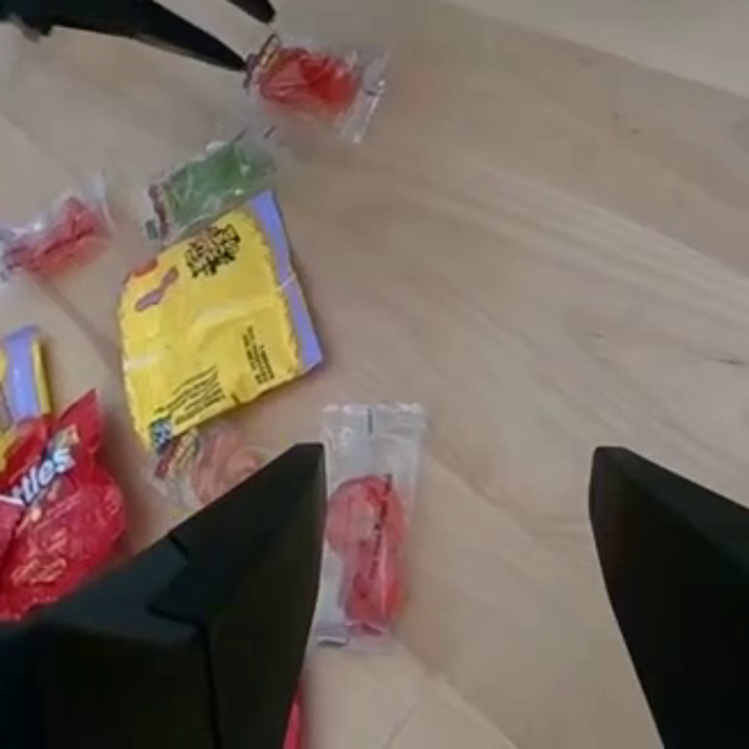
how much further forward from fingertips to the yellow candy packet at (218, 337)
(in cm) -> 15.5
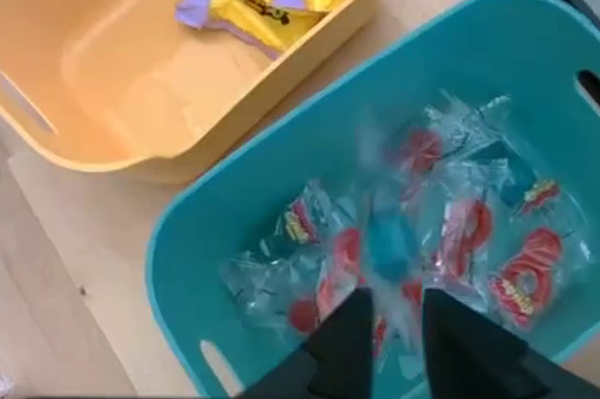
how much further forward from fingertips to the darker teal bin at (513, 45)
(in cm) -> 12.9
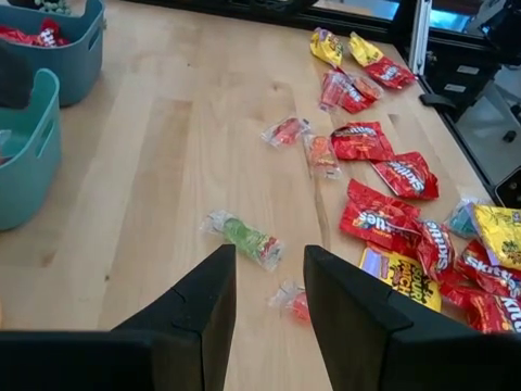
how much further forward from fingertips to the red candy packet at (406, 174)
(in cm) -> 29.5
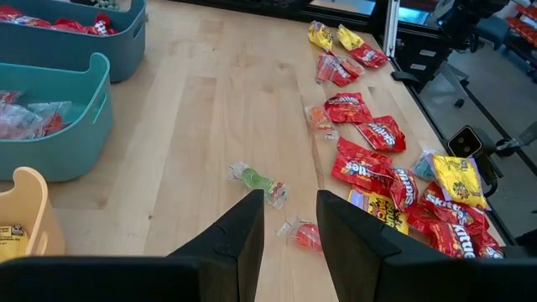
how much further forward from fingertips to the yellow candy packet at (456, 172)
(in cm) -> 24.0
